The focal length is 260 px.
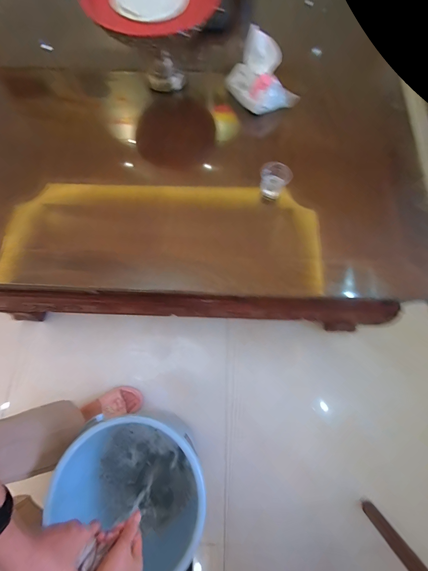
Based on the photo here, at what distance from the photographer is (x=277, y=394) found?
3.317 feet

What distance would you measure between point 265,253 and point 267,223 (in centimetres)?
7.1

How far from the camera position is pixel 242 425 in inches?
38.07

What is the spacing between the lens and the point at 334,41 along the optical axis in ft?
2.964

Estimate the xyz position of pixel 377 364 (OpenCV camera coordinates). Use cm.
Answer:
(67.7, 32.6, 107.0)

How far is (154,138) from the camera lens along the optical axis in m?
0.833

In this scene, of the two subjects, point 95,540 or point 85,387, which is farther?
point 85,387

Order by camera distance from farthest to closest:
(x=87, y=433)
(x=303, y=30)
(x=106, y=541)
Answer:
(x=303, y=30)
(x=87, y=433)
(x=106, y=541)

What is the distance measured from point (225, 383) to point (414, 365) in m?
0.752

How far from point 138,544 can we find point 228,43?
5.043 ft

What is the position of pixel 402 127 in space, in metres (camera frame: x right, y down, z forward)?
(0.473, -0.394, 0.647)

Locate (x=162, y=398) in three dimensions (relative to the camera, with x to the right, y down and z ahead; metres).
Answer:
(-0.211, 0.461, 1.054)

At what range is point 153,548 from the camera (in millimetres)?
686

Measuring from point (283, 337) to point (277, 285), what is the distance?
1.753 ft

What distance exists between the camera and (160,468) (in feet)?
2.522

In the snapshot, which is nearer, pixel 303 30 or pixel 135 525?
pixel 135 525

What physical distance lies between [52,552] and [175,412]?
26.27 inches

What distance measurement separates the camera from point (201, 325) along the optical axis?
3.530 ft

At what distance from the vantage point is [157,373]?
42.52 inches

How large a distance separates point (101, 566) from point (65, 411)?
49.7cm

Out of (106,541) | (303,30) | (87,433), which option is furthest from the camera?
(303,30)

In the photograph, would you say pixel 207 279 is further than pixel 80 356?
No

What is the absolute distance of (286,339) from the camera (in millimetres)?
1039
